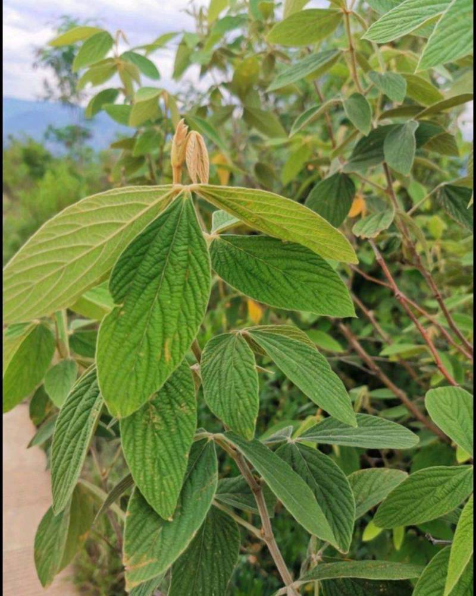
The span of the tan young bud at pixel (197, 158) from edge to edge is 1.0 centimetres.
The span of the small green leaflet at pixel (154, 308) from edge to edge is 3.8 centimetres.
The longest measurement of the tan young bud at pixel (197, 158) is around 2.4 centimetres.
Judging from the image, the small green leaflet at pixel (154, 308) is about 9.3 centimetres long.
